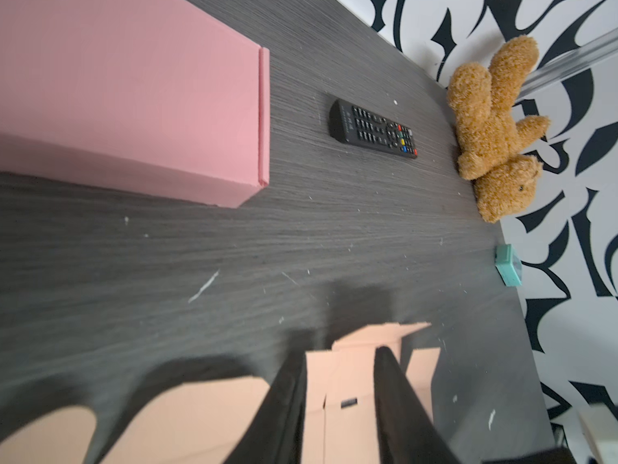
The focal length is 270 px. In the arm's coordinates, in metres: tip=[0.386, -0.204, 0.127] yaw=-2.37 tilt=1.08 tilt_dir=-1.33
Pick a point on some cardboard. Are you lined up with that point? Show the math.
Cardboard: at (188, 427)
Where the gripper would land if lowered straight down: (211, 352)
Error right in the image ≈ -0.006 m
Error up in the image ≈ -0.035 m
Image right, in the arm's axes = (cos(yaw), sin(yaw)) = (cos(-2.37), sin(-2.37)) = (-0.717, -0.697)
Image up, in the arm's axes = (-sin(yaw), cos(yaw)) = (0.697, -0.717)
Move = error right × image right + error up × image up = -0.006 × (-0.717, -0.697) + (-0.035) × (0.697, -0.717) = (-0.020, 0.029) m
Target = tip + move = (0.386, -0.204) + (-0.020, 0.029) = (0.366, -0.175) m
Length of the move = √((-0.020)² + 0.029²) = 0.035 m
Lined up (within 0.02 m)? 0.035 ≥ 0.02, so no
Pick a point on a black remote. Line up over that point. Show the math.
Black remote: at (357, 126)
Where the gripper would land if lowered straight down: (211, 352)
Error right in the image ≈ 0.108 m
Error up in the image ≈ 0.199 m
Image right, in the arm's axes = (cos(yaw), sin(yaw)) = (cos(-2.37), sin(-2.37)) = (-0.717, -0.697)
Image up, in the arm's axes = (-sin(yaw), cos(yaw)) = (0.697, -0.717)
Move = error right × image right + error up × image up = 0.108 × (-0.717, -0.697) + 0.199 × (0.697, -0.717) = (0.061, -0.218) m
Target = tip + move = (0.386, -0.204) + (0.061, -0.218) = (0.447, -0.422) m
Length of the move = √(0.061² + (-0.218)²) = 0.226 m
Lined up to begin with (within 0.02 m)? 0.226 ≥ 0.02, so no
